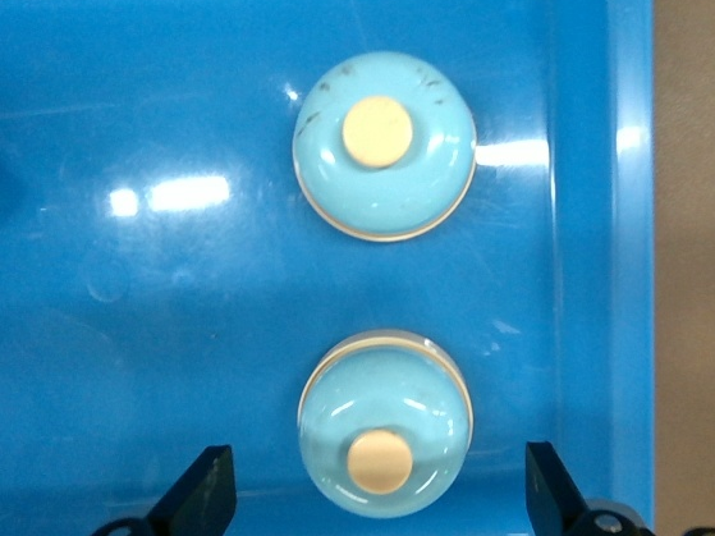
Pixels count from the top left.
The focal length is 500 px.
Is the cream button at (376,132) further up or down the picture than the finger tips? In the picture, the cream button at (376,132) appears further up.
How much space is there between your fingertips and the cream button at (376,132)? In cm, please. Around 10.2 cm, I'd say.
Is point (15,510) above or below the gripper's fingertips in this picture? Point (15,510) appears below the gripper's fingertips in the picture.
